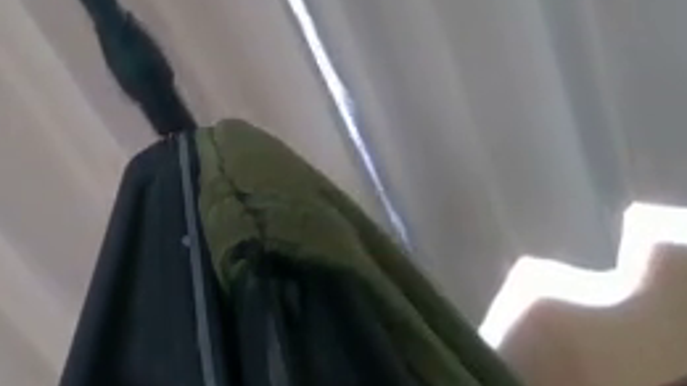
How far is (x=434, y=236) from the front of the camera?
111.8cm

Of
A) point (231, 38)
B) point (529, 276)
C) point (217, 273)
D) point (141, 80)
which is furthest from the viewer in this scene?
point (529, 276)

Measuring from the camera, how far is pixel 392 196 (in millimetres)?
1048

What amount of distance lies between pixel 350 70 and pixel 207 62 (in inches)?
5.63

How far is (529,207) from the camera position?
1.133 meters

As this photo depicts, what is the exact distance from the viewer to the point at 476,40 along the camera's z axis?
3.052ft

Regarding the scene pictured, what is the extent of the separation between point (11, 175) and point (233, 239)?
0.850m

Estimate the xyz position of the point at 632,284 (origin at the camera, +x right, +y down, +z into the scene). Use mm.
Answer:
(363, 118, 1241)

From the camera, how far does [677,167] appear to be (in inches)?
45.67

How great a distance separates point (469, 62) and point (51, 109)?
433mm

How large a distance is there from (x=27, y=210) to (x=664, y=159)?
2.481ft

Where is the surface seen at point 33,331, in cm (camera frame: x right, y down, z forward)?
(-39.7, 17.9, 106.3)

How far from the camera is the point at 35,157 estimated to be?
2.849 ft

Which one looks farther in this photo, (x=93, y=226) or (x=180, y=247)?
(x=93, y=226)

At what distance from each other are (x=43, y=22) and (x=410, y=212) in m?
0.507

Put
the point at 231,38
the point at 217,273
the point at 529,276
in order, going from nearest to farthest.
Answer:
the point at 217,273 < the point at 231,38 < the point at 529,276

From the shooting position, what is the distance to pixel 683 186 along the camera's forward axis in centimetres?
118.6

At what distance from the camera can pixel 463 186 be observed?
1.085 m

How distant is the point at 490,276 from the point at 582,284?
0.125m

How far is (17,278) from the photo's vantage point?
968mm

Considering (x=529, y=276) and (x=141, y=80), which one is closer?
(x=141, y=80)

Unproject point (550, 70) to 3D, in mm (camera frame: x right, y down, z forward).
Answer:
(205, -127, 967)
